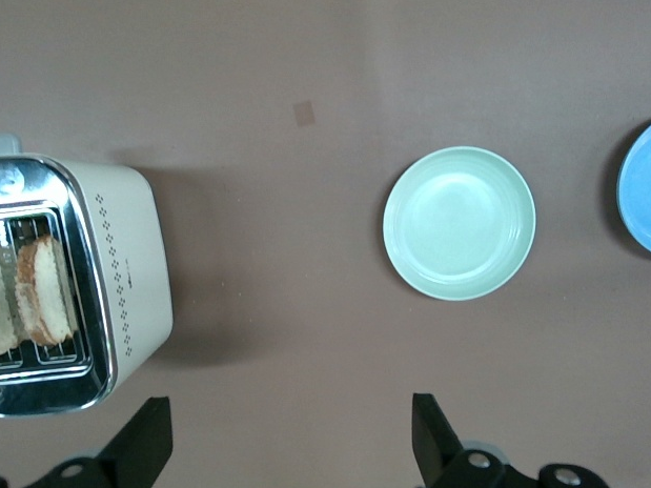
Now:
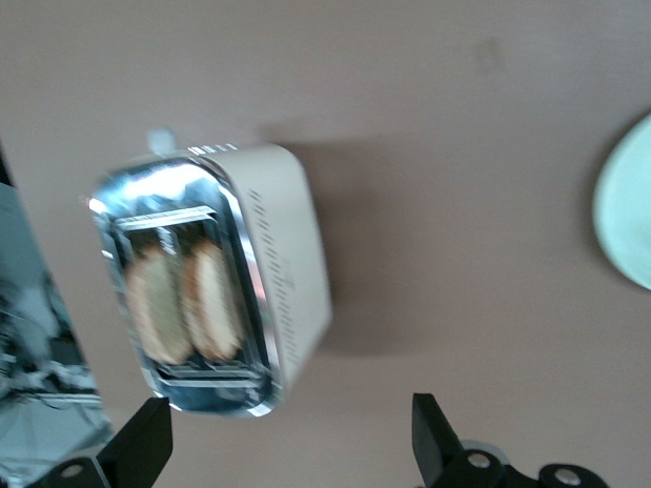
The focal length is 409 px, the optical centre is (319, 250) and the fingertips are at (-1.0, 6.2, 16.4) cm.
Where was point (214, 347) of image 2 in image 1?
[44, 329]
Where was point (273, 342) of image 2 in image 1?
[106, 331]
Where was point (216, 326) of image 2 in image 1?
[48, 310]
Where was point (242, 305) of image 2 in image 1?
[76, 297]
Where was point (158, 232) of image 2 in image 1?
out of view
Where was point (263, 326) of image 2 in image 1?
[96, 316]
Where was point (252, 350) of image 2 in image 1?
[83, 341]
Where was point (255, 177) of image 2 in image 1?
[100, 183]
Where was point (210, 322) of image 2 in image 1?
[42, 305]
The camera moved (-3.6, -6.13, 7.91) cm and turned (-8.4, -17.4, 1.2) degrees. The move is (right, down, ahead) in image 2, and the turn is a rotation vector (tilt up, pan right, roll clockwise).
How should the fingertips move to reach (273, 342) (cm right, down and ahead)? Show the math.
Same point in image 1: (106, 331)
Lens distortion: small
Without the rotation = (106, 331) rotated by (8.4, 17.4, -1.2) degrees = (249, 267)
Disparity in y = 267 - 342 = -75 px
Pixels from centre = 267 - 250 = 17 px
Depth = (focal length × move down - pixels from centre × move ahead) / disparity = (409 × (-6.13) - 17 × 7.91) / (-75) = (-2507.17 - 134.47) / (-75) = -2641.64 / (-75) = 35.2 cm
Right of the camera = (x - centre x) × depth / focal length = (273 - 319) × 35.2 / 409 = -4.0 cm
Down from the camera = (y - centre y) × depth / focal length = (342 - 250) × 35.2 / 409 = 7.9 cm
Offset = (right, down, depth) - fingertips = (-4.0, 7.9, 35.2) - (-1.0, 6.2, 16.4) = (-3.0, 1.7, 18.8) cm
Between the fingers? no
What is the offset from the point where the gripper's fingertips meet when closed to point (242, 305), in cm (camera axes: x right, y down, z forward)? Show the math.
Same point in image 1: (76, 297)
Lens distortion: small
Without the rotation = (76, 297) rotated by (8.4, 17.4, -1.2) degrees = (224, 238)
Disparity in y = 238 - 305 = -67 px
Pixels from centre = 238 - 250 = -12 px
Depth = (focal length × move down - pixels from centre × move ahead) / disparity = (409 × (-6.13) - (-12) × 7.91) / (-67) = (-2507.17 - (-94.92)) / (-67) = -2412.25 / (-67) = 36.0 cm
Right of the camera = (x - centre x) × depth / focal length = (242 - 319) × 36.0 / 409 = -6.8 cm
Down from the camera = (y - centre y) × depth / focal length = (305 - 250) × 36.0 / 409 = 4.8 cm
Offset = (right, down, depth) - fingertips = (-6.8, 4.8, 36.0) - (-1.0, 6.2, 16.4) = (-5.8, -1.4, 19.6) cm
Between the fingers? no
